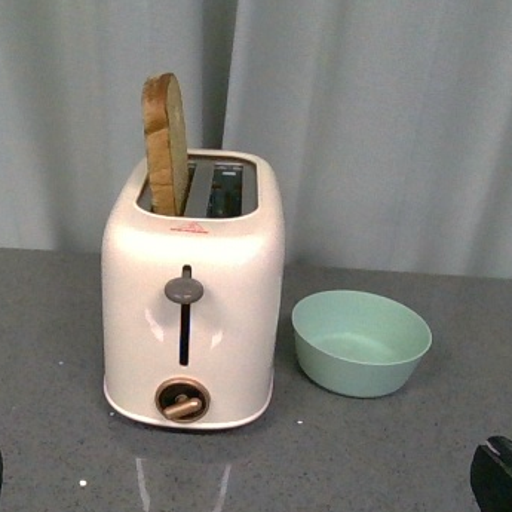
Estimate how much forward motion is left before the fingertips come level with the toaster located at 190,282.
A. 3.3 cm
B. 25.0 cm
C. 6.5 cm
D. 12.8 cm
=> B.
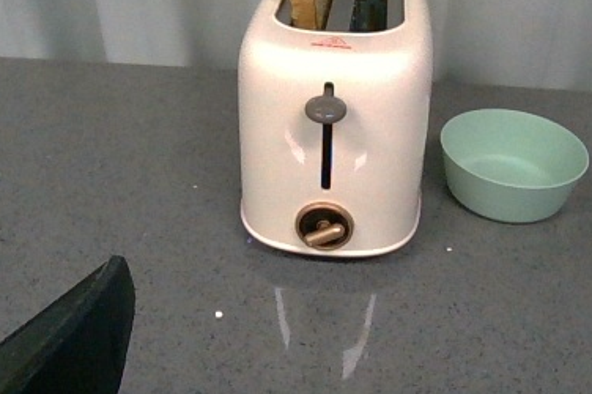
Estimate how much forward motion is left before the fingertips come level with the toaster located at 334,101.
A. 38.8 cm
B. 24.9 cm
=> B.
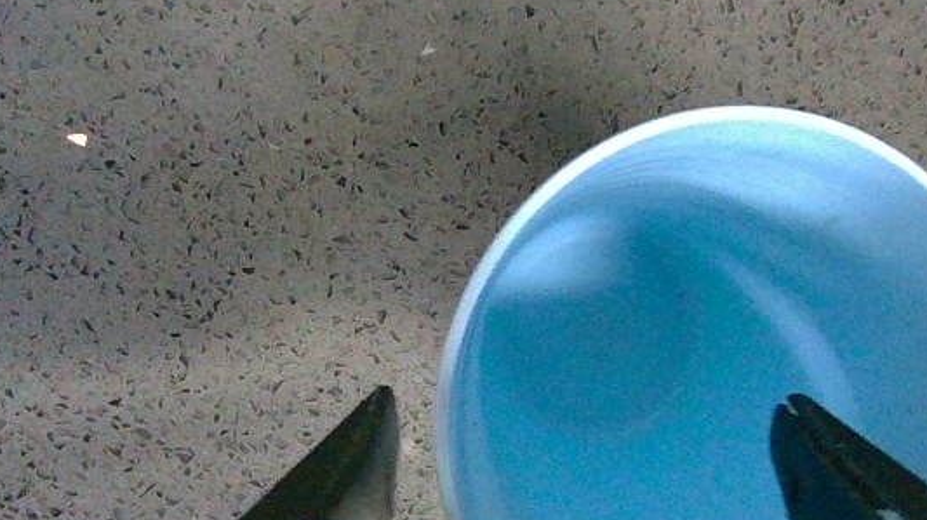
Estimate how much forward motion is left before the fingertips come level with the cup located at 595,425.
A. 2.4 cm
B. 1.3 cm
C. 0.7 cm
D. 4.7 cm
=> D.
